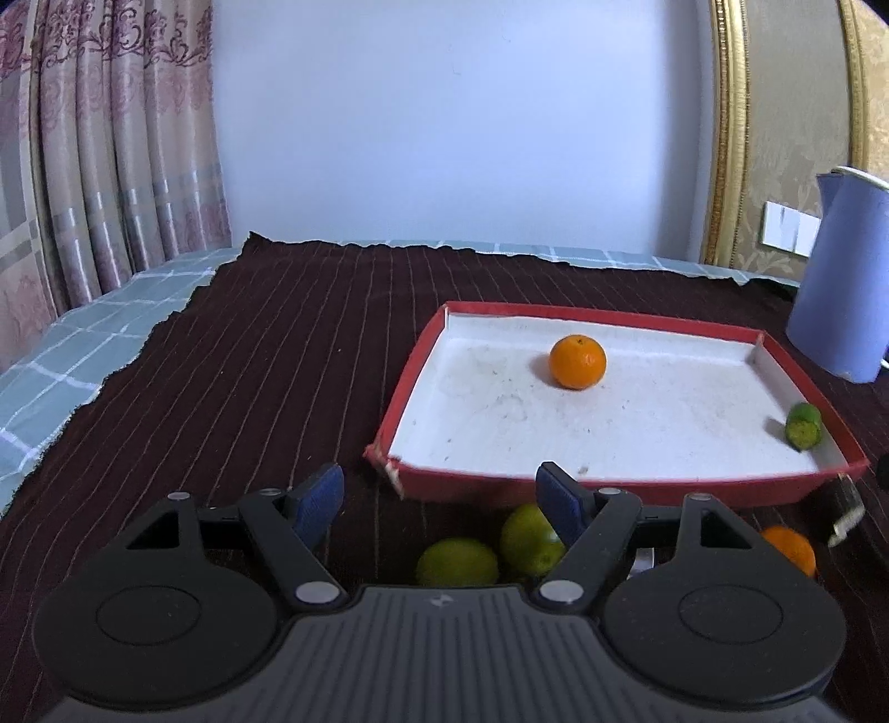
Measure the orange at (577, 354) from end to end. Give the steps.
Physical size ≈ 4.0 cm
Edge pixels: (577, 334), (577, 389)
Apparent size = 389 - 334 = 55 px
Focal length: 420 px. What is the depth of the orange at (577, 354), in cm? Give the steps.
Depth = focal length × physical size / apparent size = 420 × 4.0 / 55 = 30.5 cm
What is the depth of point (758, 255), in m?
0.637
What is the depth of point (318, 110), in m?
0.824
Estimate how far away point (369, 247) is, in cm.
62.1
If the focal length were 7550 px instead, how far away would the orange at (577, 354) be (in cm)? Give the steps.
Depth = focal length × physical size / apparent size = 7550 × 4.0 / 55 = 549.1 cm
